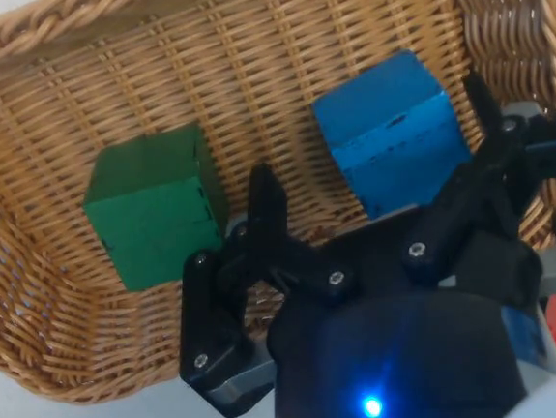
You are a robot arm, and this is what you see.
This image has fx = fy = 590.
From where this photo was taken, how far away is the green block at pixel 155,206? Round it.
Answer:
I'd say 10 in.
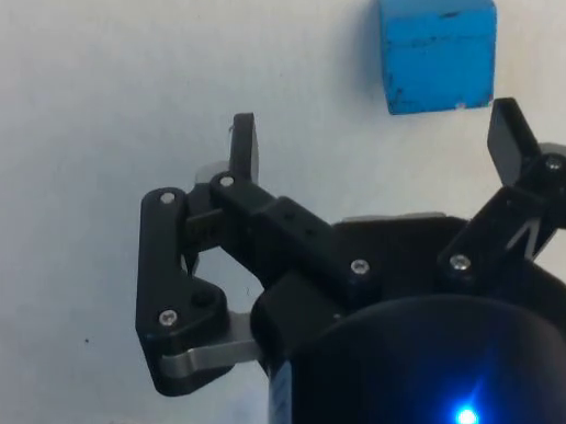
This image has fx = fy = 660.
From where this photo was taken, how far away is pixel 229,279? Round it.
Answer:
I'd say 18 in.
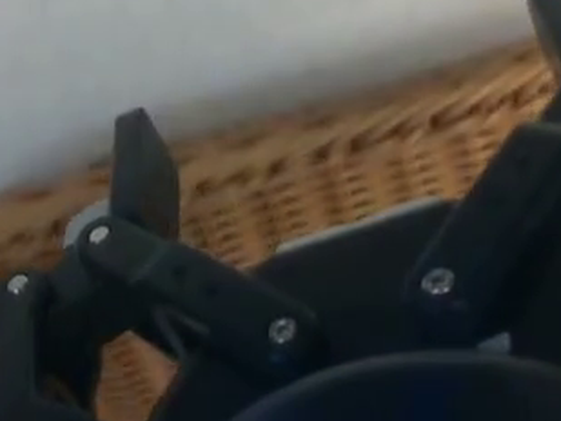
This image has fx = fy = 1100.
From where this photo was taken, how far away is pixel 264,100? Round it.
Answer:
I'd say 16 in.
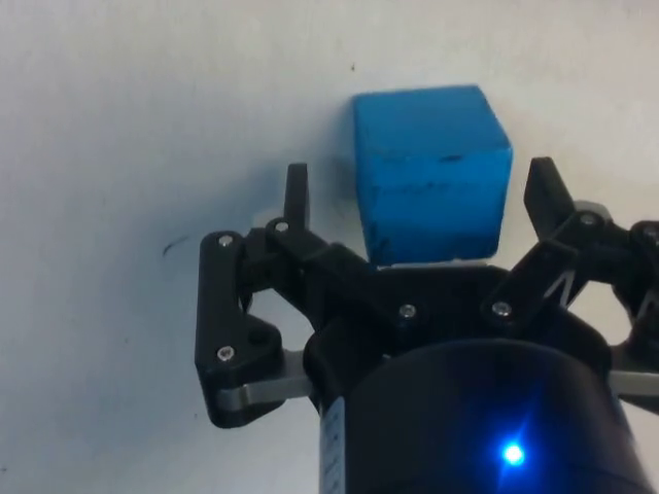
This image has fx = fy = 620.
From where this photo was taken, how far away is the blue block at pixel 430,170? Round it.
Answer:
I'd say 8 in.
